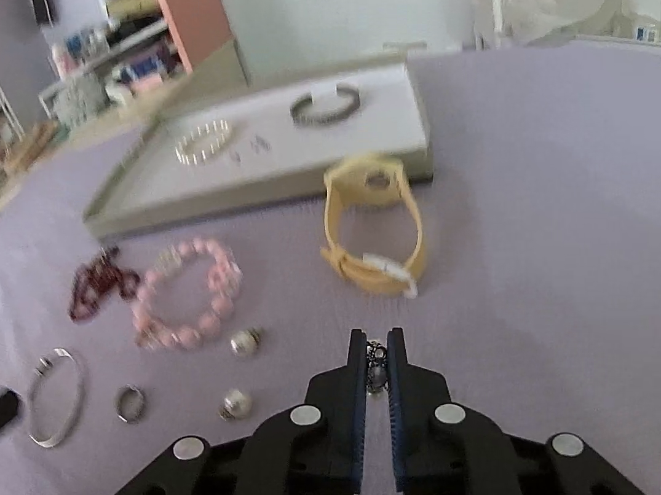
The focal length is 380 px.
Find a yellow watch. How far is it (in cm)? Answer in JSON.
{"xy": [376, 180], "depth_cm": 21.3}
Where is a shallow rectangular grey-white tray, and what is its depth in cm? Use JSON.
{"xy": [273, 158], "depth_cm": 29.4}
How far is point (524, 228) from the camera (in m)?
0.202
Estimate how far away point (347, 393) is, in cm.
8.8
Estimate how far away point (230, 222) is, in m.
0.250
